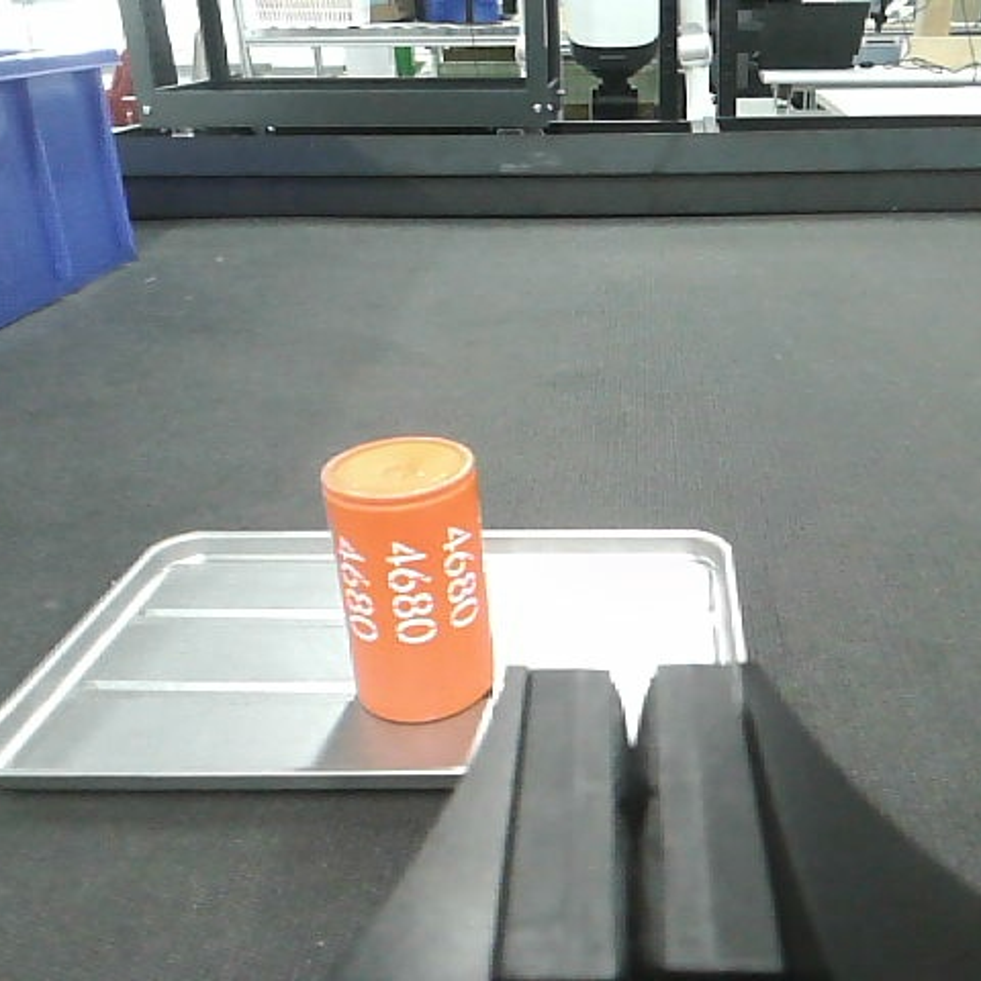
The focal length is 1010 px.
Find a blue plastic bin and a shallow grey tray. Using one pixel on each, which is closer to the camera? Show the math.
Blue plastic bin: pixel (45, 203), depth ~ 73.9 cm
Shallow grey tray: pixel (205, 675), depth ~ 34.4 cm
Comparison: 34.4 < 73.9
Closer: shallow grey tray
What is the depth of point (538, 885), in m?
0.08
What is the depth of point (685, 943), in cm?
7.7
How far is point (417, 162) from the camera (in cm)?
100.0
